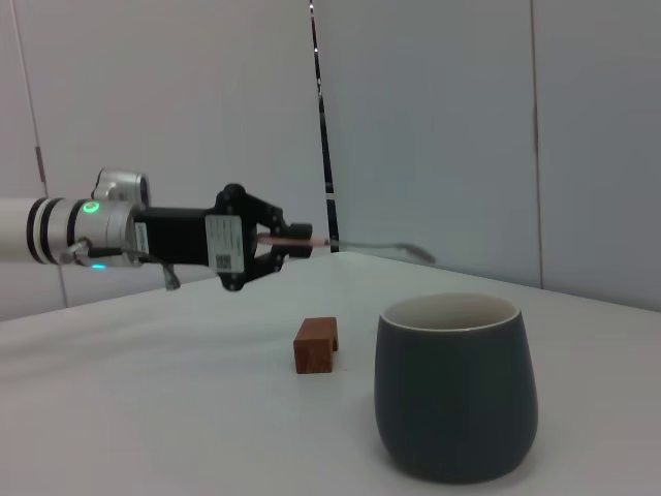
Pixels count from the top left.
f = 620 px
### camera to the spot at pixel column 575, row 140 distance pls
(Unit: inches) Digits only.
25.5

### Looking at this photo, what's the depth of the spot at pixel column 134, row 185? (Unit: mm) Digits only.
574

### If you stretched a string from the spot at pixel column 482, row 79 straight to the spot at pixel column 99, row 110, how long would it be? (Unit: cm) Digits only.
50.9

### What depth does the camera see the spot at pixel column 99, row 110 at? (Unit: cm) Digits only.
85.9

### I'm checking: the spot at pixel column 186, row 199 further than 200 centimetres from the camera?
no

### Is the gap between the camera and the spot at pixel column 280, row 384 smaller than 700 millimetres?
yes

